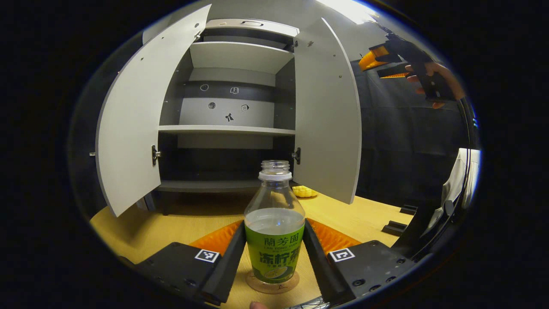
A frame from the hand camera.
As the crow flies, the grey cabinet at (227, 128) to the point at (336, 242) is 16.1 inches.
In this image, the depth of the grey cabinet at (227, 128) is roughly 15.7 inches.
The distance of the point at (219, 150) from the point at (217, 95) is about 13.4 inches.
